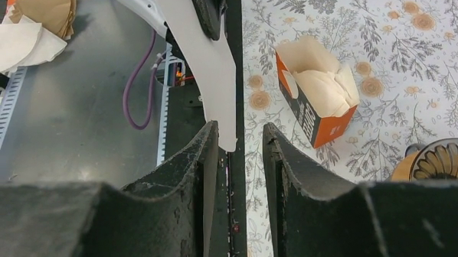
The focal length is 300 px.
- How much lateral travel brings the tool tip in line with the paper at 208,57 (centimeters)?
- Left: 1.7 cm.
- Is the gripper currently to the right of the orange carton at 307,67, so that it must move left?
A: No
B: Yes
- A: No
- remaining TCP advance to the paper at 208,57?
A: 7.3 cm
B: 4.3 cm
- B: 4.3 cm
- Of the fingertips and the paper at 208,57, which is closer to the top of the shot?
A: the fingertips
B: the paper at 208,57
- B: the paper at 208,57
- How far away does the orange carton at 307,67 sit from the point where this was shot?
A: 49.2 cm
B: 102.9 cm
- A: 49.2 cm
